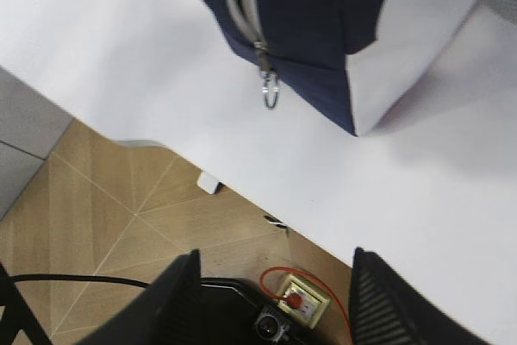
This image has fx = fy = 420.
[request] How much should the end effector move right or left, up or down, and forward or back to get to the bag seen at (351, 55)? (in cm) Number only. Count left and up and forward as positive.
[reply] -4.8, 4.3, 15.2
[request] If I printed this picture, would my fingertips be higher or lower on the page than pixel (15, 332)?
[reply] higher
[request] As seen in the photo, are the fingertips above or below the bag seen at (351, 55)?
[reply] below
